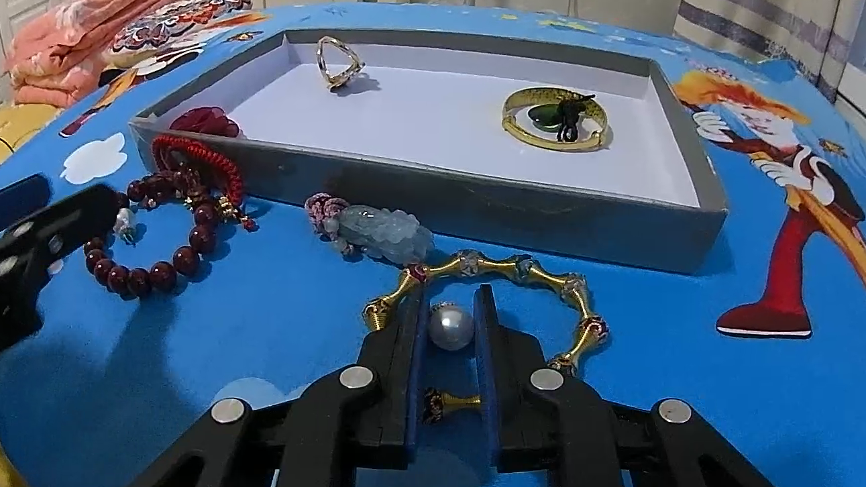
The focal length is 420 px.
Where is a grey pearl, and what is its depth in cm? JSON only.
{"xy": [449, 322], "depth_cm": 12.0}
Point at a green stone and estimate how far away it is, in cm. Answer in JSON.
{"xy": [546, 117], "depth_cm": 22.5}
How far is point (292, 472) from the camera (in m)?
0.050
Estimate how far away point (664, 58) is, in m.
0.369
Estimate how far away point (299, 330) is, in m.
0.126
